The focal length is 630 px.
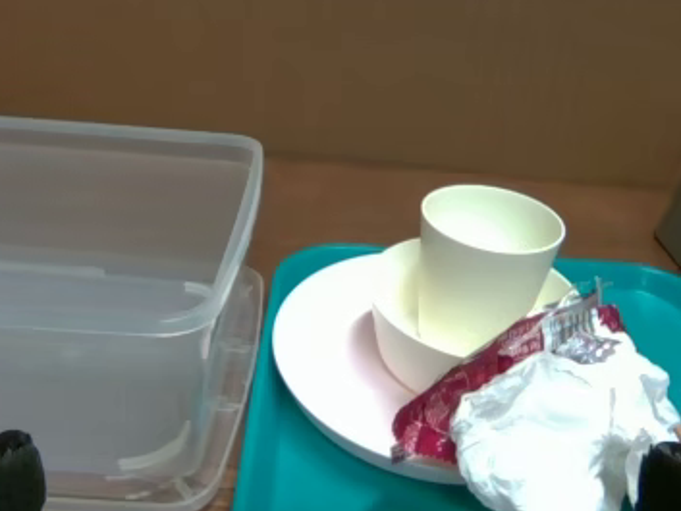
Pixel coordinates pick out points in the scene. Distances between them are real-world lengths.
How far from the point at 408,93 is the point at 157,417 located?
1.326 ft

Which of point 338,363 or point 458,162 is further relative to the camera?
point 458,162

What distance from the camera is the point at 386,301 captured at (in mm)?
358

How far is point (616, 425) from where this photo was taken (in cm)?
26.4

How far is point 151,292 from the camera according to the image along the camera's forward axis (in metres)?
0.41

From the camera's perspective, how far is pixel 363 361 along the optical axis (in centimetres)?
36.0

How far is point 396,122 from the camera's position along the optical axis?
0.60 meters

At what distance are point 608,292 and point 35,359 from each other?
1.207 feet

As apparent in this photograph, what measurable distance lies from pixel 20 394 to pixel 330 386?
147 millimetres

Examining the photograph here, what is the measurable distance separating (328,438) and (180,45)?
0.41m

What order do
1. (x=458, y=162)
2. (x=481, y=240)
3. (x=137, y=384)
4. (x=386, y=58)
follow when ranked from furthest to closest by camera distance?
(x=458, y=162)
(x=386, y=58)
(x=481, y=240)
(x=137, y=384)

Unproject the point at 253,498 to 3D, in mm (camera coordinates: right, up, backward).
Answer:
(-37, -104, -269)

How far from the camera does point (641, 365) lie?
282mm

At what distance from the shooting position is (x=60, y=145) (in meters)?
0.38

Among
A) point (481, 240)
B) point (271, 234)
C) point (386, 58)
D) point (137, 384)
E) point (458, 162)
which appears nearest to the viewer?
point (137, 384)

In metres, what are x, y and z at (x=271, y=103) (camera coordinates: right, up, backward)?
(-0.066, 0.145, -0.594)

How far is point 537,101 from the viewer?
1.910 ft

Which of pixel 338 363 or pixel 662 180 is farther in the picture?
pixel 662 180

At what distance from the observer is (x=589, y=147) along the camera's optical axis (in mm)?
604

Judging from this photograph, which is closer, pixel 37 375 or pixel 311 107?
pixel 37 375

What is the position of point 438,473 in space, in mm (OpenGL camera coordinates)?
(44, -96, -278)

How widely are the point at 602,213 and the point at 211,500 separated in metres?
0.44

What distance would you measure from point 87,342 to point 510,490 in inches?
6.79
